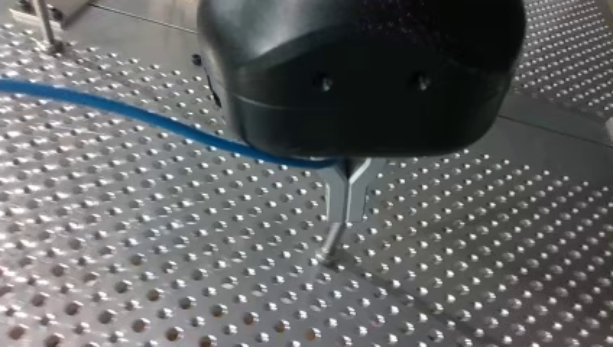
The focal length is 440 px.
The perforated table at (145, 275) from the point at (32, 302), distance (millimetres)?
62 mm
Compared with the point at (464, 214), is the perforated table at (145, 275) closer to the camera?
Yes
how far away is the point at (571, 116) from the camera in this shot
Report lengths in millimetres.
490 mm
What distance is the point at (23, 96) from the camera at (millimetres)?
353 mm
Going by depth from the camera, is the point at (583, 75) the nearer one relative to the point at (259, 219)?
No
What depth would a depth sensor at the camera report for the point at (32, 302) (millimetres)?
253 mm
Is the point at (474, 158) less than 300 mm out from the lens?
No
